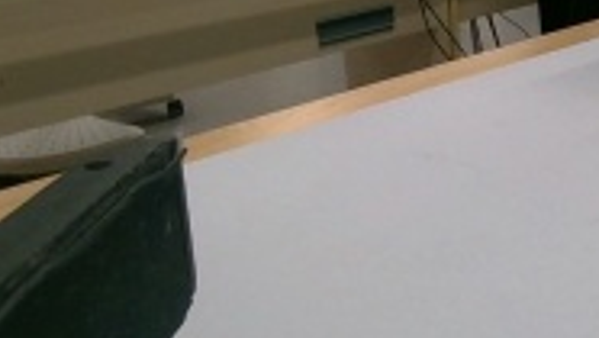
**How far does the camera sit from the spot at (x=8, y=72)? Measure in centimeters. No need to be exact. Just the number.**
141

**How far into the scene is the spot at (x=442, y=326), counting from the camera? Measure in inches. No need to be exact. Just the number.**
11

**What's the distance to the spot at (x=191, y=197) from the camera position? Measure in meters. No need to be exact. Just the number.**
0.43

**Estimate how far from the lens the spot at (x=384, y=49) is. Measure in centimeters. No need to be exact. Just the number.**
200

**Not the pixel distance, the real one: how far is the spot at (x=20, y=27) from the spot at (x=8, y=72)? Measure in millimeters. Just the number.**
89

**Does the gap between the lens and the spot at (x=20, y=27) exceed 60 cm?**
yep

